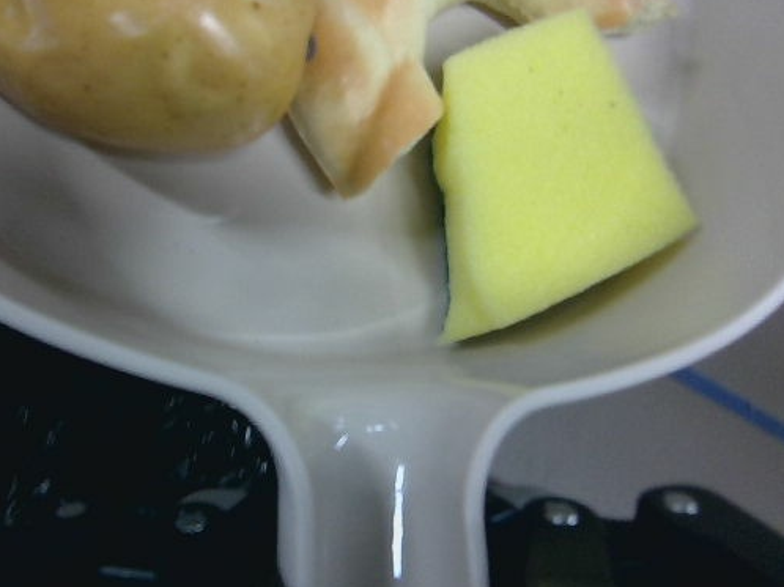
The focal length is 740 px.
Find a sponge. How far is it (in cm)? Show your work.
Location: (559, 186)
Edge pixels: (458, 55), (577, 293)
Apparent size = √((577 − 458)² + (293 − 55)²) = 266 px
Actual size ≈ 6.6 cm
Depth = focal length × actual size ÷ apparent size = 740 × 6.6 ÷ 266 = 18.4 cm
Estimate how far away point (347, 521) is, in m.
0.109
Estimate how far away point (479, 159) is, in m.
0.180
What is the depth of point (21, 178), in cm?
17.4
